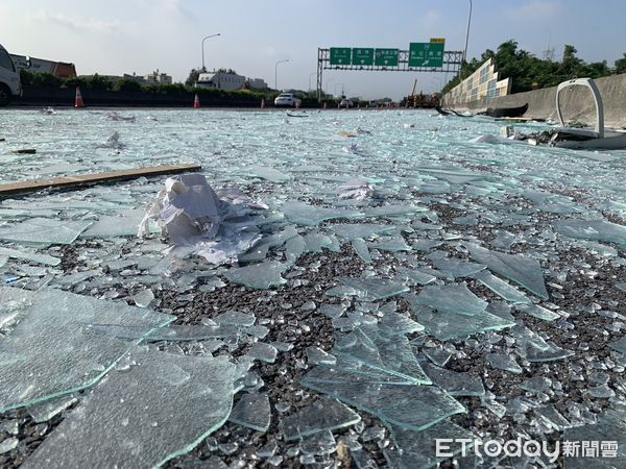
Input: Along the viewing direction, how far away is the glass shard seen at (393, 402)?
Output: 529 mm
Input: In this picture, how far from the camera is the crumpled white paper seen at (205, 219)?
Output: 923 mm
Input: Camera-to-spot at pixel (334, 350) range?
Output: 598 mm
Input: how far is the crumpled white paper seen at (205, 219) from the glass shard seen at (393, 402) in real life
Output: 519 mm
